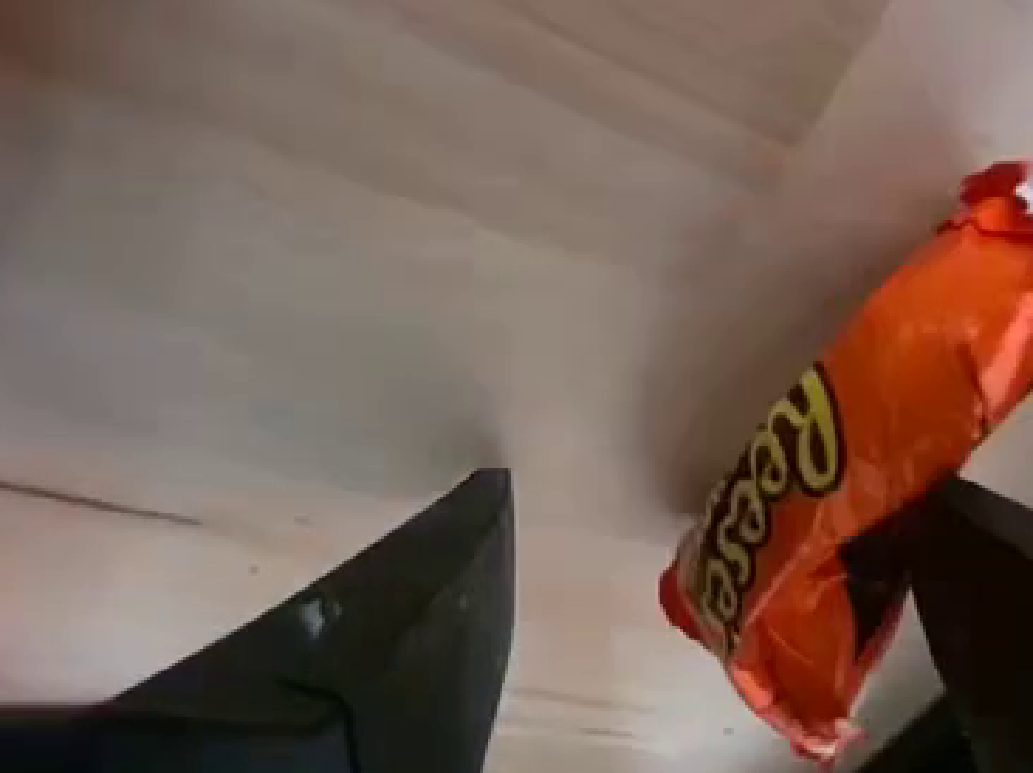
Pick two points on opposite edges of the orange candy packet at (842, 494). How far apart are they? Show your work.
Real size ≈ 6.2 cm
Opposite edges: (739, 691), (1017, 164)
Size in the image = √((1017 - 739)² + (691 - 164)²) = 596 px
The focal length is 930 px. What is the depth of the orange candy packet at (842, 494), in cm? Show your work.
Depth = focal length · real size / size in the image = 930 · 6.2 / 596 = 9.7 cm
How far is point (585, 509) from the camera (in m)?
0.124
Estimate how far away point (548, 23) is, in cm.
8.1
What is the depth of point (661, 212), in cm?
9.5
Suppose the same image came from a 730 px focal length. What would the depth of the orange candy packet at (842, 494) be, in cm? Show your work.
Depth = focal length · real size / size in the image = 730 · 6.2 / 596 = 7.6 cm
